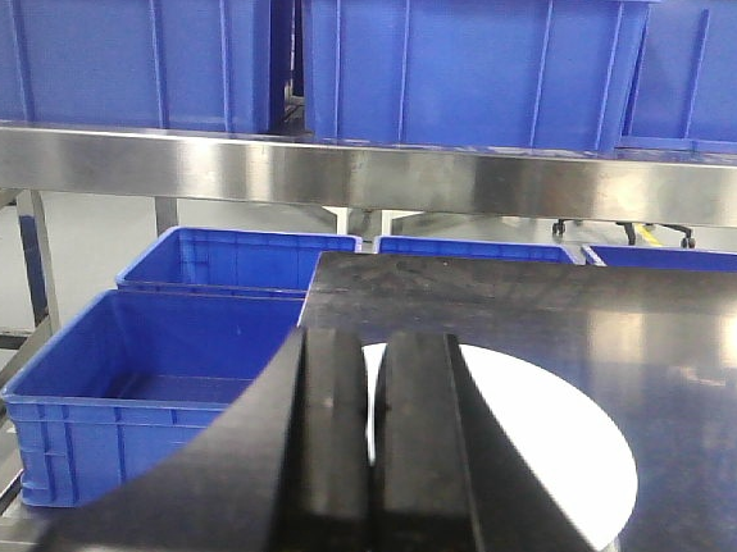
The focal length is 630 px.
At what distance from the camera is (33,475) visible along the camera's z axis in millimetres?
854

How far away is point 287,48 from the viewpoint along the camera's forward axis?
71.8cm

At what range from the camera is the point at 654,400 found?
0.412 metres

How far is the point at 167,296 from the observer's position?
1133 mm

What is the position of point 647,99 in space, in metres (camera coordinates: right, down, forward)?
(0.327, -0.208, 0.744)

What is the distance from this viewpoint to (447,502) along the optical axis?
0.247ft

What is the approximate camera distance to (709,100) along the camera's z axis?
74.4cm

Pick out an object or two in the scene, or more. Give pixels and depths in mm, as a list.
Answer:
- table (346, 302): 528 mm

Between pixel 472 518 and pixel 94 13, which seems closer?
pixel 472 518

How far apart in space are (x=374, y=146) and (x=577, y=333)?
9.83 inches

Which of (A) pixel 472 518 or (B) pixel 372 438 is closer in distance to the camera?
(A) pixel 472 518

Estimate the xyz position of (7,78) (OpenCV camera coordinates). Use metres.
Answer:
(-0.352, -0.192, 0.607)

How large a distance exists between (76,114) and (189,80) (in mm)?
118

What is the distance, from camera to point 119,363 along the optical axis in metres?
1.159

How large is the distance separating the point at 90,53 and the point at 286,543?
2.084ft

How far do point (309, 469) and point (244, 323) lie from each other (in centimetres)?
108.2

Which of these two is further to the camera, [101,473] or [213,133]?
[101,473]

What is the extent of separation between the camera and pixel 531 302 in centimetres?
54.1
